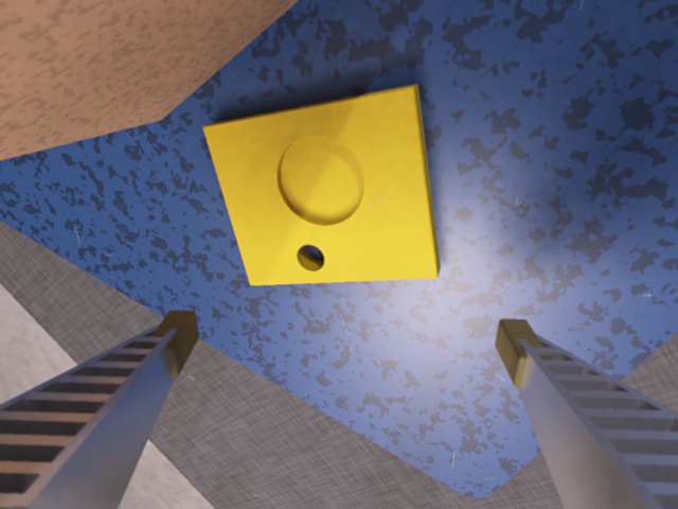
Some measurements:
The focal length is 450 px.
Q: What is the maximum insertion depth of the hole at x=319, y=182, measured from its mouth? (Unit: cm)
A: 0.4
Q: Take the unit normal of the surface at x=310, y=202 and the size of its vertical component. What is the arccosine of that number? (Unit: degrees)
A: 0
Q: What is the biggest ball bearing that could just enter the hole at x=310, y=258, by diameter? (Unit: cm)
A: 1.1
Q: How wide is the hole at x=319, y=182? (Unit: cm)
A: 3.2
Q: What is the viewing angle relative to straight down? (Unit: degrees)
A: 31
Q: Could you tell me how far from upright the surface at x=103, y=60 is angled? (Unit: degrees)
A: 0
